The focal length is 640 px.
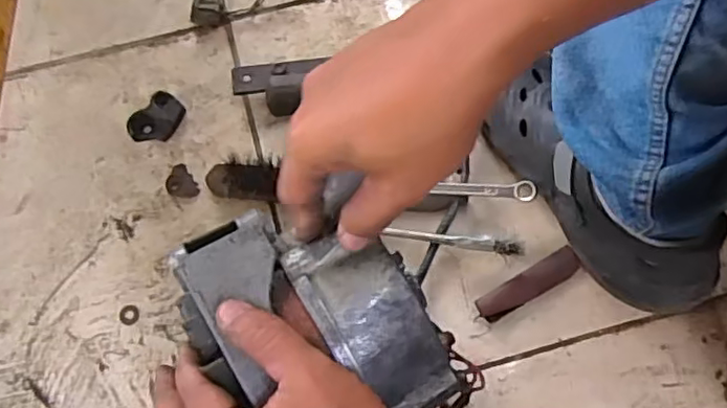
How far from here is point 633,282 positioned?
0.513 m

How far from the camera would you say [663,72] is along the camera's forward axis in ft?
1.303

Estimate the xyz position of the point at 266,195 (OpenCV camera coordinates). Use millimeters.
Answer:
(-87, -8, 573)

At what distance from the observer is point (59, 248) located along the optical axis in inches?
22.68

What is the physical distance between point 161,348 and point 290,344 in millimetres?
289

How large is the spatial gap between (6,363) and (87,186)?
6.61 inches

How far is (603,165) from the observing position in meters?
0.450

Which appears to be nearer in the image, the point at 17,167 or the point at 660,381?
the point at 660,381

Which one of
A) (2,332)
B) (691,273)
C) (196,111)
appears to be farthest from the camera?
(196,111)

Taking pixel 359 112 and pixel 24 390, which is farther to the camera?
pixel 24 390

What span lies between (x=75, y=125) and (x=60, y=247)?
0.124 meters

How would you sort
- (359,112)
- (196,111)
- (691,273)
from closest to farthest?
(359,112)
(691,273)
(196,111)

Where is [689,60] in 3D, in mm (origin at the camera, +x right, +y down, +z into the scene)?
(200, -88, 389)

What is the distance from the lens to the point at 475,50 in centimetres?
23.4

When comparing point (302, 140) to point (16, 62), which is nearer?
point (302, 140)

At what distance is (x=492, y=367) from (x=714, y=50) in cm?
30.1

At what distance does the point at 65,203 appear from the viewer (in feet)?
1.930

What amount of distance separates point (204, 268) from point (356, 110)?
0.129 meters

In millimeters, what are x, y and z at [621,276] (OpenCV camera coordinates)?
(211, 60, 519)

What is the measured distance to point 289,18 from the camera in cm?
66.3

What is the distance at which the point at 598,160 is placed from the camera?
0.453 m

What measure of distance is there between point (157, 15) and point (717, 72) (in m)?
0.519

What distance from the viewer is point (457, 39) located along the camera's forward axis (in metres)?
0.236
